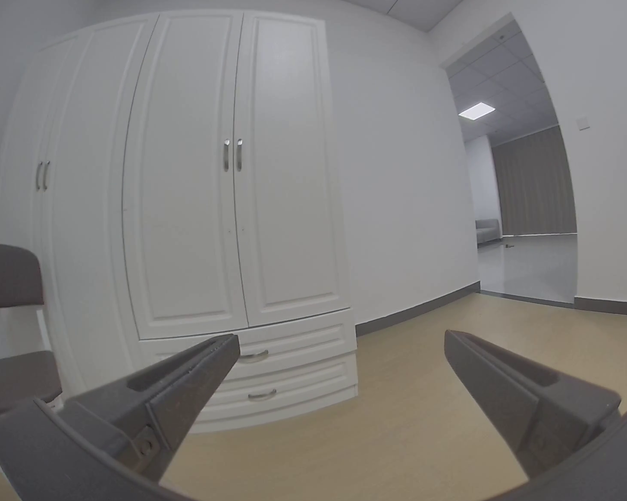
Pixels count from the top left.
How far does the spot at (235,80) lie from the point of view of this shot?
(A) 3.8 feet
(B) 1.4 feet
(C) 6.2 feet
(D) 2.3 feet
D
the depth at the spot at (254,325)?
(A) 0.9 feet
(B) 1.6 feet
(C) 4.2 feet
(D) 2.6 feet
D
Can you tell how far the spot at (458,132) is from the camera?
(A) 5.7 feet
(B) 13.8 feet
(C) 8.9 feet
A
